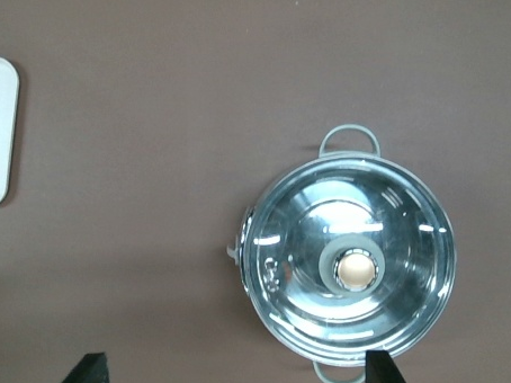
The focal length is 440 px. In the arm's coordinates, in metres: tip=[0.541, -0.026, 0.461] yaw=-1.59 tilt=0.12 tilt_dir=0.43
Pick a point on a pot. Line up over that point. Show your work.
Pot: pixel (344, 249)
Spot straight below the gripper: (270, 245)
Offset right in the image ≈ 0.080 m
Offset up in the image ≈ 0.005 m
Image right, in the arm's axes = (cos(yaw), sin(yaw)) = (cos(-1.59), sin(-1.59)) = (-0.019, -1.000)
Image up, in the arm's axes = (-sin(yaw), cos(yaw)) = (1.000, -0.019)
Move = offset right × image right + offset up × image up = 0.080 × (-0.019, -1.000) + 0.005 × (1.000, -0.019) = (0.003, -0.080) m
Goal = tip + move = (0.541, -0.026) + (0.003, -0.080) = (0.544, -0.106) m
Distance to move = √(0.003² + (-0.080)²) = 0.080 m
Lined up already (within 0.02 m)? 0.080 ≥ 0.02, so no
